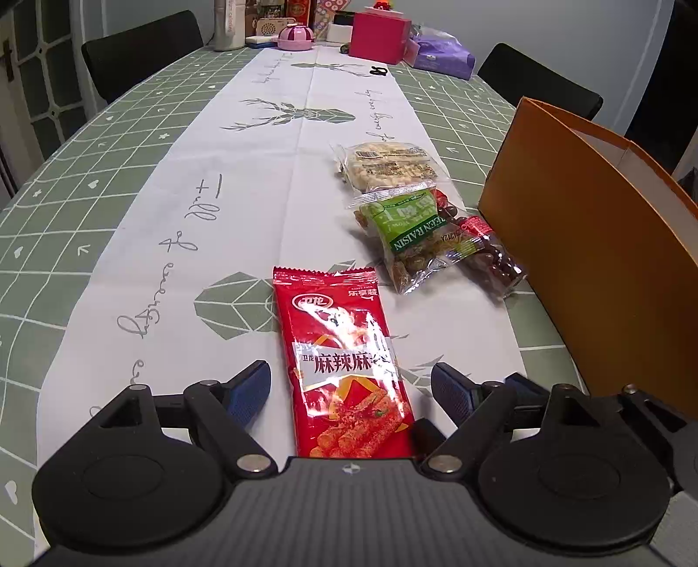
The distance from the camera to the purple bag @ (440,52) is 0.581m.
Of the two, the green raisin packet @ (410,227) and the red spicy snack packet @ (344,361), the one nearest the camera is the red spicy snack packet.
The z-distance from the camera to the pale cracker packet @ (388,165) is 0.260m.
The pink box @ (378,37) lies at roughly 0.566m from the camera.
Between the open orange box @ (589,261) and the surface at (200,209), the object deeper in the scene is the surface at (200,209).
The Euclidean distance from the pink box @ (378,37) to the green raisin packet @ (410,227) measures 0.650m.
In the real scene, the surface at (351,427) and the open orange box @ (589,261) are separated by 0.175m, point to point.
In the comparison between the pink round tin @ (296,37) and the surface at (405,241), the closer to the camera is the surface at (405,241).
